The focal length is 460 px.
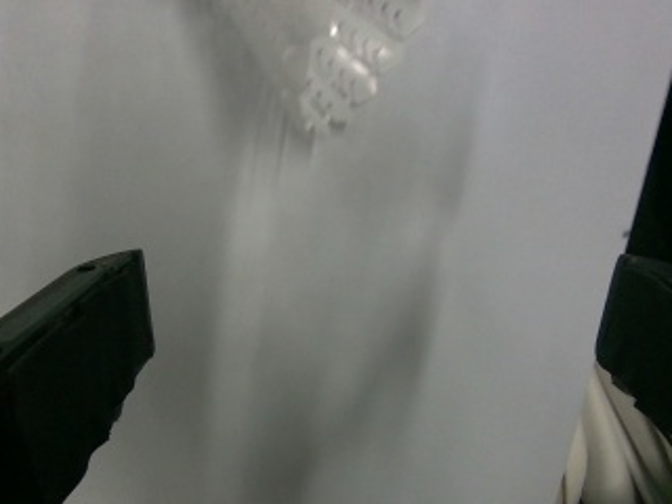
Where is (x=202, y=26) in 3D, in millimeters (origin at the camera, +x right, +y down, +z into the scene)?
(-39, -66, 133)

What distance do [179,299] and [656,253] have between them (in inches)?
6.75

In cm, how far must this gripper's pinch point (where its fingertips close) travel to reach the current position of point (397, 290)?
4.4

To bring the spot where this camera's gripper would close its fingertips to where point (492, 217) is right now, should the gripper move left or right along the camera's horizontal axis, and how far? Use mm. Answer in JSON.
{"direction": "right", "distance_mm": 44}

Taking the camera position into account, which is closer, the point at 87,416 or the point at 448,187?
the point at 87,416

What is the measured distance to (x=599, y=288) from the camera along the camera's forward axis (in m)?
0.164

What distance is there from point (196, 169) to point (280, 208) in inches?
1.12

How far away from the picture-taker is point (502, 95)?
0.480 ft

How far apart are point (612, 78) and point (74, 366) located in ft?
0.557

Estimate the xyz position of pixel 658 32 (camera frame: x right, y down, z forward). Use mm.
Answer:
(104, -71, 147)

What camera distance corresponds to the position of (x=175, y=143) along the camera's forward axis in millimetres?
138

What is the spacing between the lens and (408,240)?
5.99 inches

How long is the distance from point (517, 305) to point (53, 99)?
16.3 cm

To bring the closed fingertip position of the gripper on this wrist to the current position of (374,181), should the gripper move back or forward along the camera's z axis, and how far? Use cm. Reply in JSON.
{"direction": "forward", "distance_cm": 3.4}

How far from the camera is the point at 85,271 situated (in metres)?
0.078

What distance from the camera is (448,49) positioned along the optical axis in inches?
5.57

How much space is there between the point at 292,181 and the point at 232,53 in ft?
0.137

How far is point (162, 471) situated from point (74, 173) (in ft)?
0.346

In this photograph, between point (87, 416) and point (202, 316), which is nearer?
point (87, 416)

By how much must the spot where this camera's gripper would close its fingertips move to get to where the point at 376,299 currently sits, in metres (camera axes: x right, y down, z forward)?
(0.005, 0.008, 0.042)

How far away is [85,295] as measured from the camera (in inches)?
2.77

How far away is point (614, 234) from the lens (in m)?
0.160

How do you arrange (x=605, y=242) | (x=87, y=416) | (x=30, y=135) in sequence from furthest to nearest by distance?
(x=605, y=242) → (x=30, y=135) → (x=87, y=416)

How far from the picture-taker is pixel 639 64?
14.9 cm

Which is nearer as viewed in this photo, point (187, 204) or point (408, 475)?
point (187, 204)

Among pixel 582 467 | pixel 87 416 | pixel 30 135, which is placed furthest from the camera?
pixel 582 467

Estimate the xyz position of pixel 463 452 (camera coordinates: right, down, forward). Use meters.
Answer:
(0.048, 0.075, 0.171)
